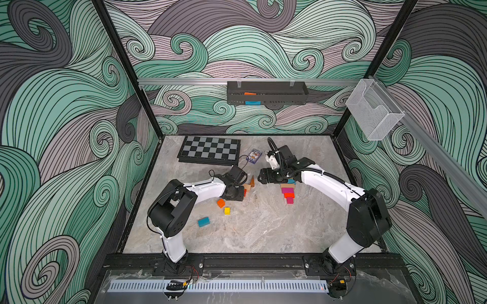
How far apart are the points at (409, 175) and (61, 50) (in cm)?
132.8
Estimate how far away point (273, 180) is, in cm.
77.9
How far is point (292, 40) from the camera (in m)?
0.831
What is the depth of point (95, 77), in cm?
72.4
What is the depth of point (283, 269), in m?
0.746
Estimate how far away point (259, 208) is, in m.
0.915
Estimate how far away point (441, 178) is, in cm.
62.3
